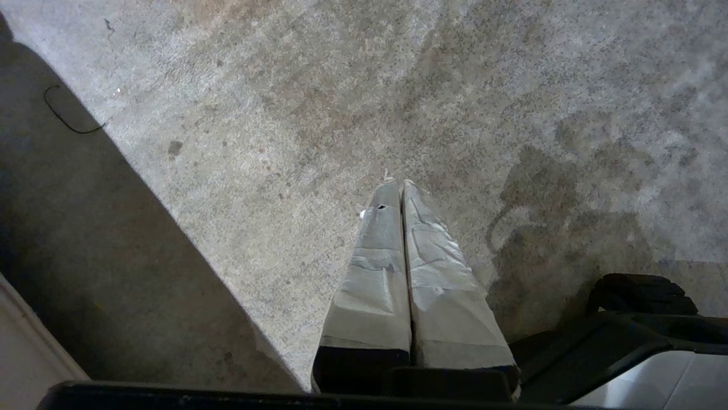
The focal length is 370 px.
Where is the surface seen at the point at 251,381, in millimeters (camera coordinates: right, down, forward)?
(-173, 265, 571)

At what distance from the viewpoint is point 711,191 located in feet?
1.661

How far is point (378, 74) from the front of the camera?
0.505 m

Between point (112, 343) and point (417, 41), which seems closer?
point (417, 41)

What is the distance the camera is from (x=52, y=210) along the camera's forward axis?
548 mm

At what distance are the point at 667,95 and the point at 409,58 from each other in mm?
354

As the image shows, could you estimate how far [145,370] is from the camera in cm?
57.4

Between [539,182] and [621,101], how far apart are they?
15.3cm

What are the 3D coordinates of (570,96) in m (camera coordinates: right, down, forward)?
(0.285, -0.158, 0.498)

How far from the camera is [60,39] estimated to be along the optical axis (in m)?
0.518

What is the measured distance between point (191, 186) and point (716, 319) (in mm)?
618

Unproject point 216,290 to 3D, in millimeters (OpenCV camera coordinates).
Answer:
(-221, 119, 553)

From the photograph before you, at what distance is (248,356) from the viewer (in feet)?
1.854

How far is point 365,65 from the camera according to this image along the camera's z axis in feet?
1.655

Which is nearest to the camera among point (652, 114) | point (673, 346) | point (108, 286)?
point (673, 346)

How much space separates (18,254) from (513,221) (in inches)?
29.22

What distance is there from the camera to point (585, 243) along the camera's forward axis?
52.3 centimetres

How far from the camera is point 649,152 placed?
0.503 m

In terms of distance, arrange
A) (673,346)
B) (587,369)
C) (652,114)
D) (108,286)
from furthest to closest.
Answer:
(108,286) → (652,114) → (587,369) → (673,346)

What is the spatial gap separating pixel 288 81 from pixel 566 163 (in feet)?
1.327

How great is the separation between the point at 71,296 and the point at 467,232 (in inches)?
23.91

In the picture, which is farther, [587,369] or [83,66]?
[83,66]

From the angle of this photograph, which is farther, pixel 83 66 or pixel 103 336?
pixel 103 336
